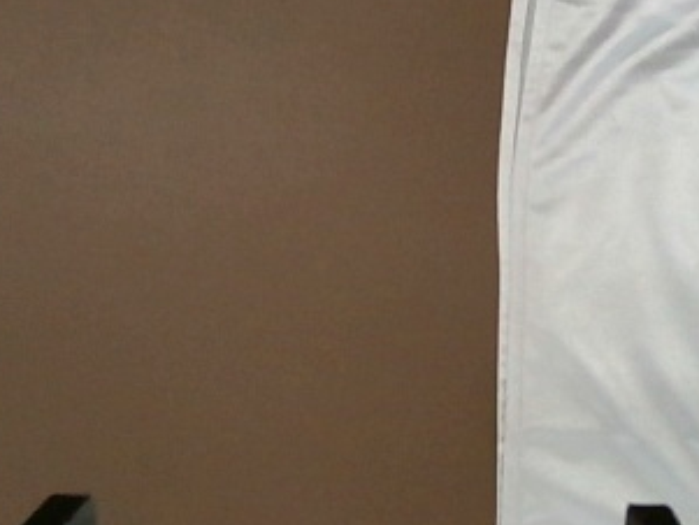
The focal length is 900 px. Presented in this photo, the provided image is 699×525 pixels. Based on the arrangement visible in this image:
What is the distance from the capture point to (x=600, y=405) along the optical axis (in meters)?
0.619

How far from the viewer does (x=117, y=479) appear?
661 mm

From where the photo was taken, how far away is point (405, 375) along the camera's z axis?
633 millimetres

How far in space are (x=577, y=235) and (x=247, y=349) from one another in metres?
0.243

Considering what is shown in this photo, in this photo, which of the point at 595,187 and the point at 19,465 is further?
the point at 19,465

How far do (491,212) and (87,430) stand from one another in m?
0.324

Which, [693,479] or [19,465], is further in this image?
[19,465]

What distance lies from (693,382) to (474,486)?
16.8 cm

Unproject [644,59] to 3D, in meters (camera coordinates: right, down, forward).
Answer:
(0.201, -0.139, 0.594)

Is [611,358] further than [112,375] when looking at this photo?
No

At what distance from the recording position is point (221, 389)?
64.8 centimetres

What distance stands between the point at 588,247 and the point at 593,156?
6.2 centimetres

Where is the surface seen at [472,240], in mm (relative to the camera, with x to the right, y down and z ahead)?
(86, -16, 621)

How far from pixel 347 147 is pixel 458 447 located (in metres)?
0.223

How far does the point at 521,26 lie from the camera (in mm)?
603

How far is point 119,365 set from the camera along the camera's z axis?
2.146ft

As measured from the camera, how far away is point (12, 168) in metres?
0.651

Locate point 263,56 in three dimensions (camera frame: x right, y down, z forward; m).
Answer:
(-0.059, -0.144, 0.626)

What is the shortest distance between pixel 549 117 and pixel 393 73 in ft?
0.366

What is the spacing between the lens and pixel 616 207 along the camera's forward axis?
0.607 m

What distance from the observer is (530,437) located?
0.627 meters
